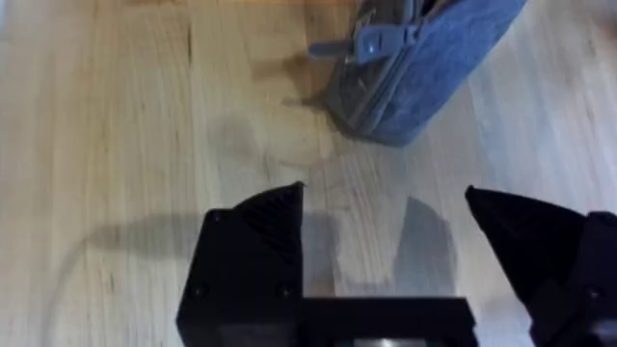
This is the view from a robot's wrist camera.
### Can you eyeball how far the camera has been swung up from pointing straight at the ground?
15°

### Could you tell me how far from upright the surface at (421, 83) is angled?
34°

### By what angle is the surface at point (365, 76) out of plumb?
17°

